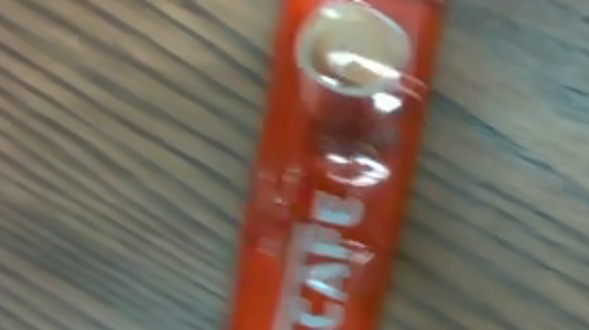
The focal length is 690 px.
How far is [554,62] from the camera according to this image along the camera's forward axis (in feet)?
0.421

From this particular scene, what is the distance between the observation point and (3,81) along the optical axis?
14.4 cm

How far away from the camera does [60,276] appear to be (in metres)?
0.144

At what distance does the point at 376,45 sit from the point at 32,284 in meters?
0.085

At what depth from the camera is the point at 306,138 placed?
0.124 metres

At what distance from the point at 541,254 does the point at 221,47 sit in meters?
0.075

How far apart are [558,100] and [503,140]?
0.013 metres

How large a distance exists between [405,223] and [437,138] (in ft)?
0.058

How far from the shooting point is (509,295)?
0.131m

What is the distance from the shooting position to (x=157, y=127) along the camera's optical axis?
0.140m

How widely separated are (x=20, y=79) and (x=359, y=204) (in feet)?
0.243

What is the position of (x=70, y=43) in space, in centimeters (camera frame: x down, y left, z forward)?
(-2.4, 4.5, 14.2)

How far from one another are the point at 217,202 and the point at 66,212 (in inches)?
1.23

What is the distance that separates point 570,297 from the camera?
12.9cm

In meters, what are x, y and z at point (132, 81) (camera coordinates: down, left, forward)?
(-0.017, 0.032, 0.140)

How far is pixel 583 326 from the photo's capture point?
0.129m

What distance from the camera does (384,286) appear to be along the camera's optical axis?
132 mm

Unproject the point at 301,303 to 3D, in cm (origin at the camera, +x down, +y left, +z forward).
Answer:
(2.5, -0.2, 12.6)
